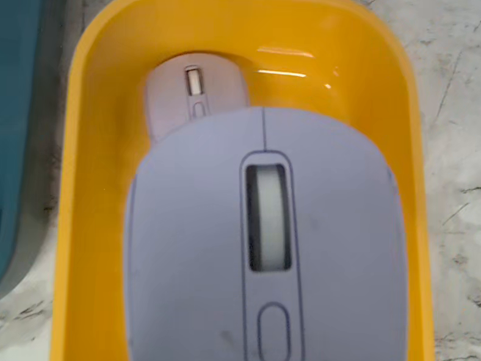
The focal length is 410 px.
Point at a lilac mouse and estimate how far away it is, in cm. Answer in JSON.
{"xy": [262, 266], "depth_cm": 7.2}
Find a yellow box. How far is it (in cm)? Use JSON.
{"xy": [79, 266], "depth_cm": 17.5}
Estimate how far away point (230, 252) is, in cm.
7.2
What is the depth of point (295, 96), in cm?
25.8
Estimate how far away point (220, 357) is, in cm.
7.1
